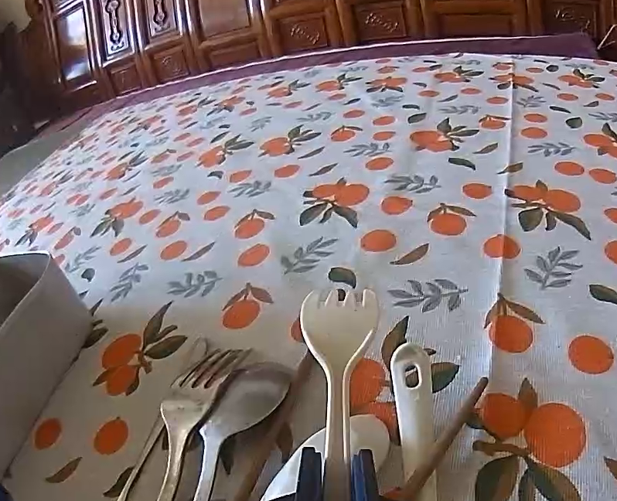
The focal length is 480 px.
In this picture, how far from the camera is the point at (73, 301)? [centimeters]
26.4 centimeters
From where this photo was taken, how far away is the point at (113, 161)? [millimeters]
553 millimeters
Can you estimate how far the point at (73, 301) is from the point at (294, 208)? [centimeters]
15.6 centimeters
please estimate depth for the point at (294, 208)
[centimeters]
32.6 centimeters
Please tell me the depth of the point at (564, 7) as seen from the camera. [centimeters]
93.1 centimeters
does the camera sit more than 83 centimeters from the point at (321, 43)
Yes
